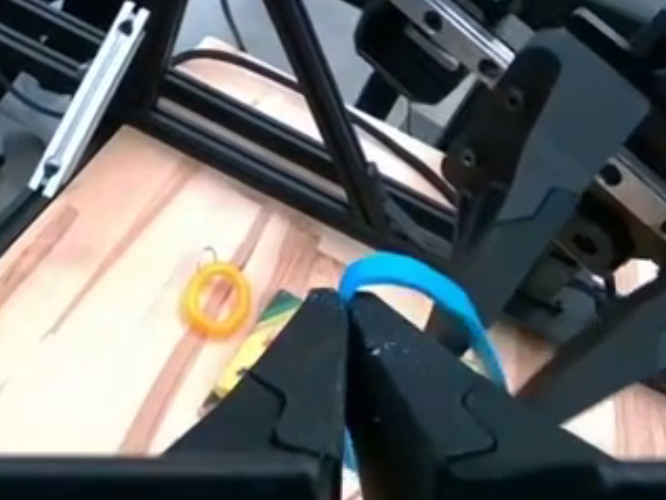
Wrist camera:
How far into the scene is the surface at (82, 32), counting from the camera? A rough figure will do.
0.56 m
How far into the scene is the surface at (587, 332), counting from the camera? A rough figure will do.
0.15 m
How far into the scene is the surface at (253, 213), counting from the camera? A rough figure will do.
0.54 m
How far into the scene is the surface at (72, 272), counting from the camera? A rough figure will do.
0.44 m
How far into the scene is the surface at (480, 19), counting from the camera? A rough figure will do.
0.18 m
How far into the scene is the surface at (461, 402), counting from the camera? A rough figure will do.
0.07 m
